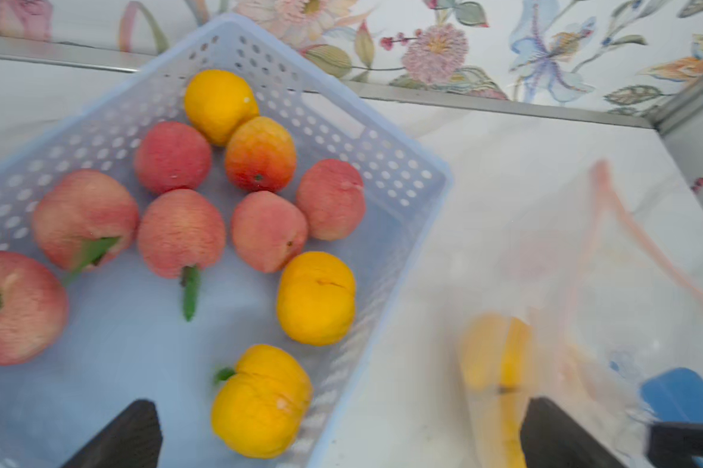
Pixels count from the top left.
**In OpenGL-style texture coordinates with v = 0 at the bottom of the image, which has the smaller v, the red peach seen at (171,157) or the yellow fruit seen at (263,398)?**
the yellow fruit

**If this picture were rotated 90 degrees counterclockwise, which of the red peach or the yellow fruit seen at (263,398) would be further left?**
the red peach

